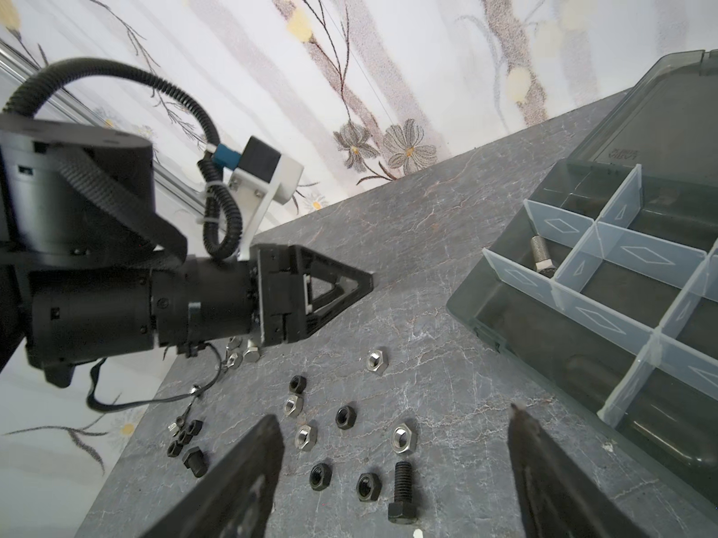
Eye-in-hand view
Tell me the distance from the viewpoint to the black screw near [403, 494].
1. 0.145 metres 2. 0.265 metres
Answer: 2
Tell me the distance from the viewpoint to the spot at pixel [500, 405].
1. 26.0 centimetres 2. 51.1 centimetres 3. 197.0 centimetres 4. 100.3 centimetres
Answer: 1
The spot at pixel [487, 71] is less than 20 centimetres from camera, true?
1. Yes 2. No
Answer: 2
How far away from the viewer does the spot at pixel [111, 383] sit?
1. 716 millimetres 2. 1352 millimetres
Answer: 1
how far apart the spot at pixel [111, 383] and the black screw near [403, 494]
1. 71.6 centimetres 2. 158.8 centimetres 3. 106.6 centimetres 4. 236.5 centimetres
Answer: 1
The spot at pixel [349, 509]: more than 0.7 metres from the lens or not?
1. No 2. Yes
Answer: 1
